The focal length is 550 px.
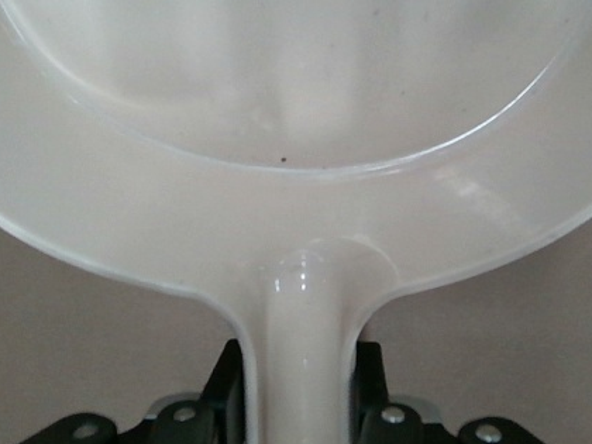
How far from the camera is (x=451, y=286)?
0.668ft

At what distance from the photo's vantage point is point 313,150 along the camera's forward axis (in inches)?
7.38

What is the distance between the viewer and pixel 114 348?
22.1 cm

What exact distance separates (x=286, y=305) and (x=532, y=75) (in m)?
0.11

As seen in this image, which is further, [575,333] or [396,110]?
[575,333]

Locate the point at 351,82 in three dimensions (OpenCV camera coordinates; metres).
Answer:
(0.019, -0.047, 0.180)

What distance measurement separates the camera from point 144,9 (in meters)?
0.18

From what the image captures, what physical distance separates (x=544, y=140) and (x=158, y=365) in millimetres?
165

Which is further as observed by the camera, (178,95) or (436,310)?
(436,310)

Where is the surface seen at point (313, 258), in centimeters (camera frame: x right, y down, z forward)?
(0.5, 1.1, 16.2)

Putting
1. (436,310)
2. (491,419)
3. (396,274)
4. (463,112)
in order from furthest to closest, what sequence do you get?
(436,310) → (463,112) → (396,274) → (491,419)

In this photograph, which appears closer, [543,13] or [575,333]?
[543,13]

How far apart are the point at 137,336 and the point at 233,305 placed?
85 mm

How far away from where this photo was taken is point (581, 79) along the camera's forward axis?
159mm

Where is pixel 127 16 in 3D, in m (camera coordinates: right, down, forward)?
(-0.055, -0.067, 0.177)

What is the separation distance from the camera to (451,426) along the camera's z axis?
22.6 centimetres

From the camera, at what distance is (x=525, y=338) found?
0.689ft

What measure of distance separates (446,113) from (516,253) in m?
0.06

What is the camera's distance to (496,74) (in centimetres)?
17.3

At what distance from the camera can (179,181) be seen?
18.1 centimetres

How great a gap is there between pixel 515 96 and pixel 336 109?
6.0 centimetres

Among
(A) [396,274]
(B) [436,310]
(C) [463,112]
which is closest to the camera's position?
(A) [396,274]

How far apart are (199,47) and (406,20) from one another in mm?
69
